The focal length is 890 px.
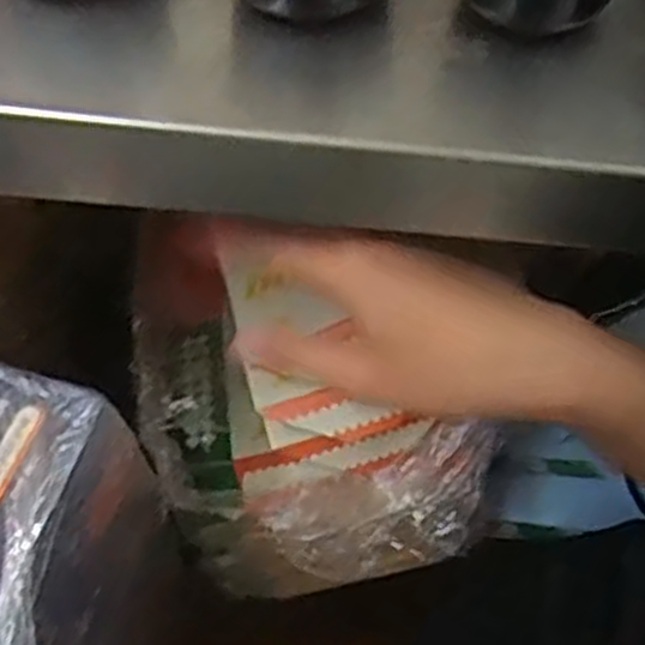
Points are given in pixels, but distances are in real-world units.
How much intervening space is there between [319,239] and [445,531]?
0.211 metres

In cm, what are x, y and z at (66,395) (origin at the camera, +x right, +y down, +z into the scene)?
(-9.9, 2.9, 37.4)

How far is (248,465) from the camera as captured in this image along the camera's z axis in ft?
1.689

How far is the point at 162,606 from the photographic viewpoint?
0.600 metres

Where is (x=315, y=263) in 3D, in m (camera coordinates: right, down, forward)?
(-0.001, -0.022, 0.327)

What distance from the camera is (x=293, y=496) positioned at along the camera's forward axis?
0.481m

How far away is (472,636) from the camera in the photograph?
49.7cm

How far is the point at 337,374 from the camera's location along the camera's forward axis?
0.342 m

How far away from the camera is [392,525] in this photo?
485mm

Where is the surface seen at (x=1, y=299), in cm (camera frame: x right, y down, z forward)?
(-18.9, -1.4, 57.2)

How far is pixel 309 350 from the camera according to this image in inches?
13.39

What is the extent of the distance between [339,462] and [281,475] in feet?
0.113

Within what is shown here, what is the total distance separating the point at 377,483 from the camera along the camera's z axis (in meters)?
0.489

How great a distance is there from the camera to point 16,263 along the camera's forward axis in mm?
574
